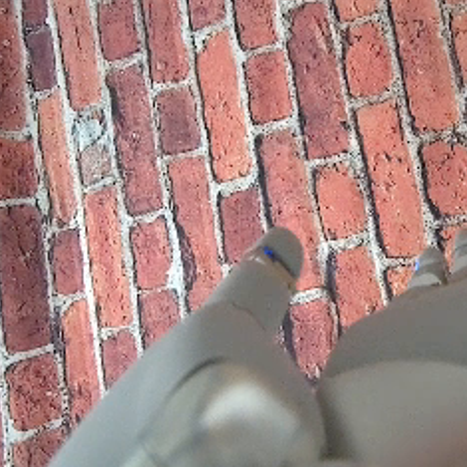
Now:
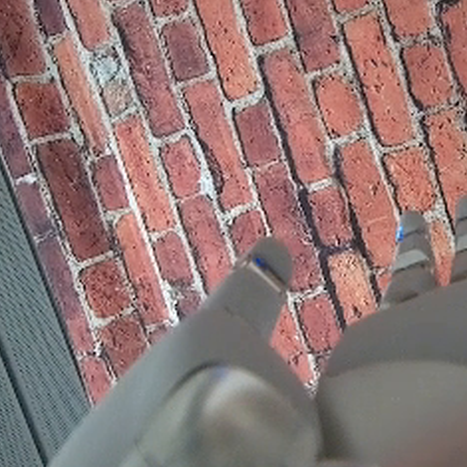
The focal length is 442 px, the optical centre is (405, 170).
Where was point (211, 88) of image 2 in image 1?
[199, 166]
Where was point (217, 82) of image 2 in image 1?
[207, 160]
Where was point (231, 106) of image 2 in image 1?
[218, 188]
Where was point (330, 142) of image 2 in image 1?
[325, 244]
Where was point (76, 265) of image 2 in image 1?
[6, 358]
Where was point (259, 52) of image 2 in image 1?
[258, 131]
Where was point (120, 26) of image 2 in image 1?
[113, 89]
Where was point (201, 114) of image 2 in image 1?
[184, 194]
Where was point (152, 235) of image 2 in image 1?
[102, 331]
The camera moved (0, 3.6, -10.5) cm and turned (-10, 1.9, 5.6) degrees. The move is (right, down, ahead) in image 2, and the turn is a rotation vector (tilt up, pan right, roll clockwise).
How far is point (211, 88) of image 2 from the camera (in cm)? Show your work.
Match in image 1: (199, 166)
Lens distortion: small, but non-square pixels can throw off triangulation
Estimated depth ≈ 66.3 cm
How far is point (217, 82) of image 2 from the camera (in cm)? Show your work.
Match in image 1: (207, 160)
Lens distortion: small, but non-square pixels can throw off triangulation
Estimated depth ≈ 66.0 cm
